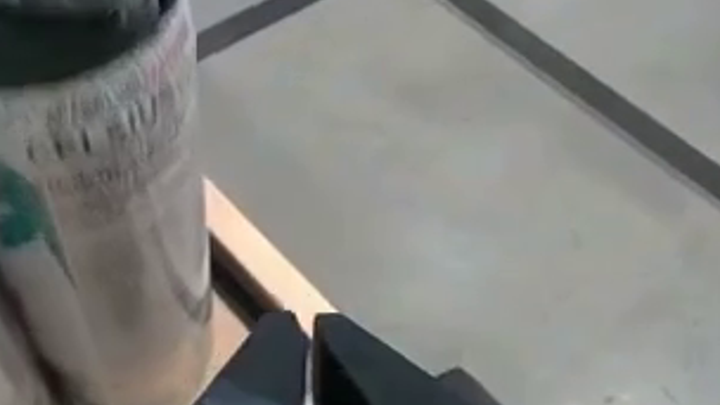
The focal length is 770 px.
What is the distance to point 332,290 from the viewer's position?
1281mm

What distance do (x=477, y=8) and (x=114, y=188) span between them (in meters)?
1.678

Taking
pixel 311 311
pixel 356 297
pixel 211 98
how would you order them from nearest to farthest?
pixel 311 311
pixel 356 297
pixel 211 98

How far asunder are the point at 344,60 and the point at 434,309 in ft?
1.914

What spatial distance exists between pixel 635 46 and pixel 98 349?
1.688 meters

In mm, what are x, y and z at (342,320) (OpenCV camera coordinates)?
(-3, 16, 102)

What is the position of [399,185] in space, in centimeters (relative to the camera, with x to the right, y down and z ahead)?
(6.5, -3.0, 142.5)

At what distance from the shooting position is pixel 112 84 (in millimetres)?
123

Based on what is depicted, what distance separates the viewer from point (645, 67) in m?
1.671

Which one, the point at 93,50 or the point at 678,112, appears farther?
the point at 678,112

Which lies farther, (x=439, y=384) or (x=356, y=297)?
(x=356, y=297)

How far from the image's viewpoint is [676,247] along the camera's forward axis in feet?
4.618

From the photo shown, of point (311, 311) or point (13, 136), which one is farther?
point (311, 311)

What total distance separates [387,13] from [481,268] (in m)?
0.653

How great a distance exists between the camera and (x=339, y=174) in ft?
4.677

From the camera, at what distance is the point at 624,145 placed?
1535mm

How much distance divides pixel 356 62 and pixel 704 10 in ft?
2.580

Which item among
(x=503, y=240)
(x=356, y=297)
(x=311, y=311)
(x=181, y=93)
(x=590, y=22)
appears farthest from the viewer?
(x=590, y=22)

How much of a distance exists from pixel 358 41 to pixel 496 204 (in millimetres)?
471

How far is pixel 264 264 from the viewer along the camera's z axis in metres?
0.318

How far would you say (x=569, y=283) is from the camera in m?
1.340

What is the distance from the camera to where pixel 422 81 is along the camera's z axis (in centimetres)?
158.7

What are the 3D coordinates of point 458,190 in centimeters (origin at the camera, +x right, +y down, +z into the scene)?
(17.1, -2.1, 143.1)
